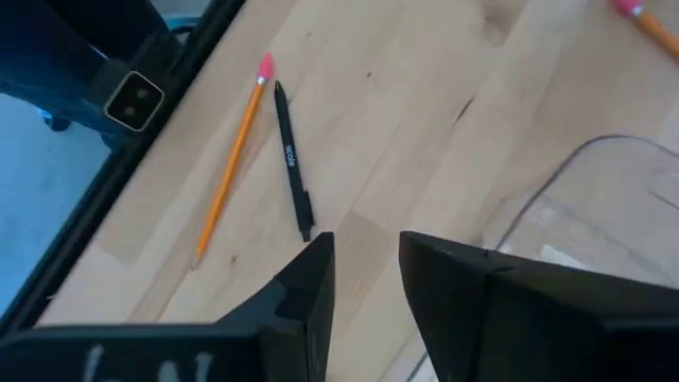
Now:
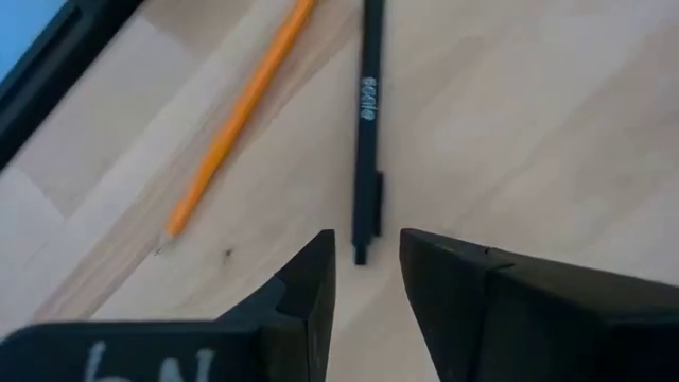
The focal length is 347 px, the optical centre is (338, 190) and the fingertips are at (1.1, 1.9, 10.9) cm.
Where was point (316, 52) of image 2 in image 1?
[259, 138]
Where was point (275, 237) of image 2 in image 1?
[258, 241]
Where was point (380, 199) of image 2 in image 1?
[310, 205]
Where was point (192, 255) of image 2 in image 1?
[213, 265]
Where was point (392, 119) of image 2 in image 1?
[305, 163]
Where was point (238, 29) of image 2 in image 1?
[216, 133]
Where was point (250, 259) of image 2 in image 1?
[246, 260]
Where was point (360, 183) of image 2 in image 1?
[296, 198]
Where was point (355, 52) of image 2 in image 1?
[279, 134]
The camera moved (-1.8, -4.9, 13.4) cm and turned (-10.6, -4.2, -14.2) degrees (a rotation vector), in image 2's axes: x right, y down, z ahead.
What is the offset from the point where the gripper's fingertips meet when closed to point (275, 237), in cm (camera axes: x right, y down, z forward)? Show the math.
In image 1: (258, 241)
Lens distortion: small
Without the rotation = (258, 241) rotated by (10.6, 4.2, 14.2) degrees = (283, 159)
Parallax in y = 159 − 237 = -78 px
Pixels from centre = 159 − 190 = -31 px
Depth = (focal length × move down − pixels from centre × move ahead) ÷ parallax = (347 × (-4.9) − (-31) × 13.4) ÷ (-78) = (-1700.3 − (-415.4)) ÷ (-78) = -1284.9 ÷ (-78) = 16.5 cm
Right of the camera = (x − centre x) × depth ÷ focal length = (275 − 338) × 16.5 ÷ 347 = -3.0 cm
Down from the camera = (y − centre y) × depth ÷ focal length = (237 − 190) × 16.5 ÷ 347 = 2.2 cm
From the fingertips = (right, down, depth) − fingertips = (-3.0, 2.2, 16.5) − (1.1, 1.9, 10.9) = (-4.1, 0.3, 5.6) cm
Would the fingertips close on that exact spot? no
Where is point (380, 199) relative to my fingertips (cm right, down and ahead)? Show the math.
In image 1: (310, 205)
Lens distortion: small
Without the rotation = (310, 205) rotated by (10.6, 4.2, 14.2) degrees = (340, 137)
Parallax in y = 137 − 199 = -62 px
Pixels from centre = 137 − 190 = -53 px
Depth = (focal length × move down − pixels from centre × move ahead) ÷ parallax = (347 × (-4.9) − (-53) × 13.4) ÷ (-62) = (-1700.3 − (-710.2)) ÷ (-62) = -990.1 ÷ (-62) = 16.0 cm
Right of the camera = (x − centre x) × depth ÷ focal length = (380 − 338) × 16.0 ÷ 347 = 1.9 cm
Down from the camera = (y − centre y) × depth ÷ focal length = (199 − 190) × 16.0 ÷ 347 = 0.4 cm
From the fingertips = (right, down, depth) − fingertips = (1.9, 0.4, 16.0) − (1.1, 1.9, 10.9) = (0.8, -1.5, 5.1) cm
Would the fingertips close on that exact spot? no
